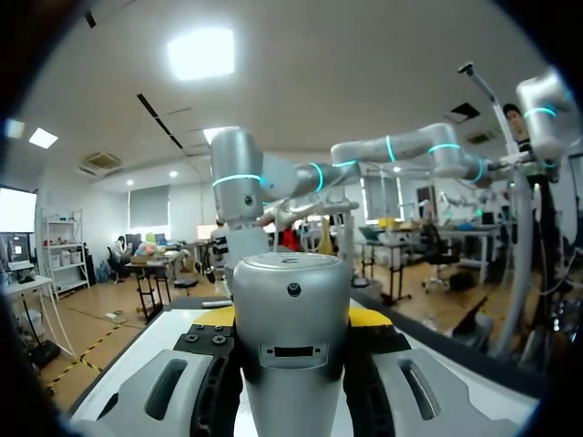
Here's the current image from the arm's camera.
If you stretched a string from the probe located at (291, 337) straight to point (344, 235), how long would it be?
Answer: About 2.25 m
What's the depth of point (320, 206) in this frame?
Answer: About 1.59 m
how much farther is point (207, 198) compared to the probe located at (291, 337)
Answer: About 4.23 m
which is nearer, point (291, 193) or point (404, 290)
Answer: Point (291, 193)
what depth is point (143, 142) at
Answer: About 2.29 m
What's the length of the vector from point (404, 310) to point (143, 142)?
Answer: About 4.48 m
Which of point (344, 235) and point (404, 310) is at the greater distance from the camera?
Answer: Point (344, 235)
